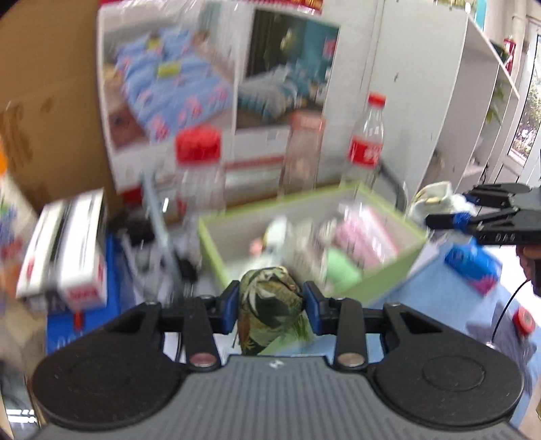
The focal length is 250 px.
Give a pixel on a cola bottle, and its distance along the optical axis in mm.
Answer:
(366, 142), 389 mm

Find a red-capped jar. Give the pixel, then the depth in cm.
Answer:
(200, 169), 26.7 cm

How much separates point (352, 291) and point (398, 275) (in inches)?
4.58

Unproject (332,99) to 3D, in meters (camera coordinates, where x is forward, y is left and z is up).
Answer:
(0.472, -0.112, 0.263)

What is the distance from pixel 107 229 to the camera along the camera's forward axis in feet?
0.86

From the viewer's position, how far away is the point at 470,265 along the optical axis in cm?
38.1

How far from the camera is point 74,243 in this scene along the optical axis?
0.19 meters

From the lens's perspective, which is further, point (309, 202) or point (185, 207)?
point (309, 202)

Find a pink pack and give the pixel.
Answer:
(366, 237)

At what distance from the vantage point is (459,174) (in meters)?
0.62

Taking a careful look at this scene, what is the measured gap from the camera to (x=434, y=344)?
5.9 centimetres

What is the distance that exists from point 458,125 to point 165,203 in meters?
0.78

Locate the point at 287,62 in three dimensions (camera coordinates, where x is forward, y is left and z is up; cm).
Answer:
(36.1, -1.5, 27.4)

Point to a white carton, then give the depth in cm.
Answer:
[68, 246], 18.8 cm

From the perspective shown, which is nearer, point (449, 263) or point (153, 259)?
point (153, 259)

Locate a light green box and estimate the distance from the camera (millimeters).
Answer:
[393, 265], 288 millimeters

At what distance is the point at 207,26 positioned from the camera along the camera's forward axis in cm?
25.7

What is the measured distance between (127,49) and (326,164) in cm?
39.3

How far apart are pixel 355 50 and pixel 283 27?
190 millimetres

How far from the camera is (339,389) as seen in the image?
48 millimetres

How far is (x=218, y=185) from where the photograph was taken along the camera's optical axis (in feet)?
0.98

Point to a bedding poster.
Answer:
[216,84]

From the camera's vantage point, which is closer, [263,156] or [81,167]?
[81,167]
